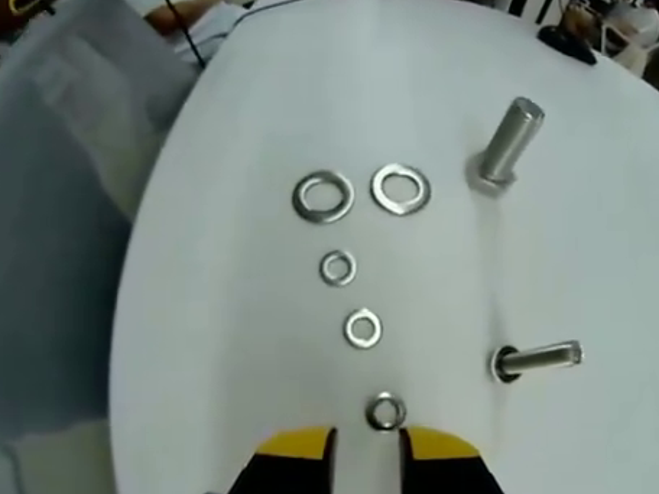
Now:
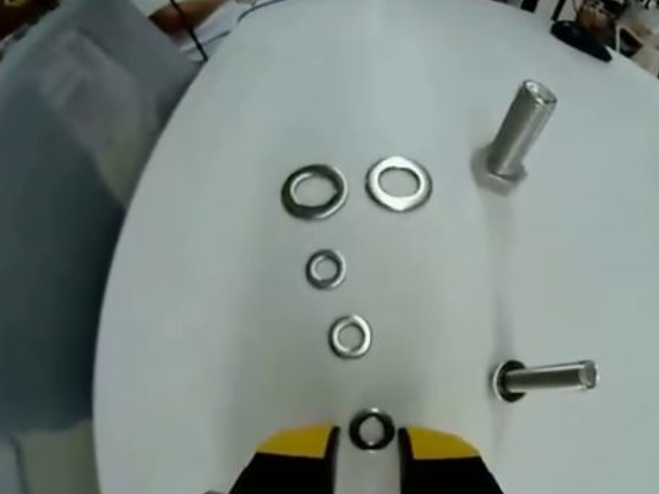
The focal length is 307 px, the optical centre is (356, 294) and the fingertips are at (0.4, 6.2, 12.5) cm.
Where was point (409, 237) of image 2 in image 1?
[411, 238]
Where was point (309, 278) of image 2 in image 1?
[322, 276]
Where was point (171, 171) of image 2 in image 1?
[178, 176]
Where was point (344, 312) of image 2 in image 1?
[356, 307]
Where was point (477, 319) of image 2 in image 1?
[475, 311]
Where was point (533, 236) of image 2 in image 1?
[523, 235]
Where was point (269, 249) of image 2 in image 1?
[281, 252]
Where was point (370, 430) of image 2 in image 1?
[385, 413]
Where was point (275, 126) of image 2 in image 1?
[279, 133]
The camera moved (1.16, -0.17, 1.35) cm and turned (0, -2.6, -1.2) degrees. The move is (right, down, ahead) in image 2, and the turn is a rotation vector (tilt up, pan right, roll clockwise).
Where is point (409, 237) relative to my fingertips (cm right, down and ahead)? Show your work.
Same point in image 1: (411, 238)
Lens distortion: small
Corrected for the turn = (411, 238) rotated by (0, 2.6, 1.2) degrees = (427, 239)
Disparity in x = 427 - 409 = 18 px
Pixels from centre = 427 - 356 = 71 px
Depth = (focal length * move right - pixels from centre * move ahead) / disparity = (307 * 1.16 - 71 * 1.35) / 18 = (356.12 - 95.85) / 18 = 260.27 / 18 = 14.5 cm
Right of the camera = (x - centre x) * depth / focal length = (409 - 356) * 14.5 / 307 = 2.5 cm
Down from the camera = (y - centre y) * depth / focal length = (237 - 294) * 14.5 / 307 = -2.7 cm
Offset = (right, down, depth) - fingertips = (2.5, -2.7, 14.5) - (0.4, 6.2, 12.5) = (2.1, -8.9, 2.0) cm
Would the fingertips close on that exact spot? no
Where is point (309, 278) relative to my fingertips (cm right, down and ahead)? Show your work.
Same point in image 1: (322, 276)
Lens distortion: small
Corrected for the turn = (322, 276) rotated by (0, 2.6, 1.2) degrees = (336, 276)
Disparity in x = 336 - 309 = 27 px
Pixels from centre = 336 - 356 = -20 px
Depth = (focal length * move right - pixels from centre * move ahead) / disparity = (307 * 1.16 - (-20) * 1.35) / 27 = (356.12 - (-27)) / 27 = 383.12 / 27 = 14.2 cm
Right of the camera = (x - centre x) * depth / focal length = (309 - 356) * 14.2 / 307 = -2.2 cm
Down from the camera = (y - centre y) * depth / focal length = (278 - 294) * 14.2 / 307 = -0.7 cm
Offset = (right, down, depth) - fingertips = (-2.2, -0.7, 14.2) - (0.4, 6.2, 12.5) = (-2.6, -6.9, 1.7) cm
Would the fingertips close on that exact spot? no
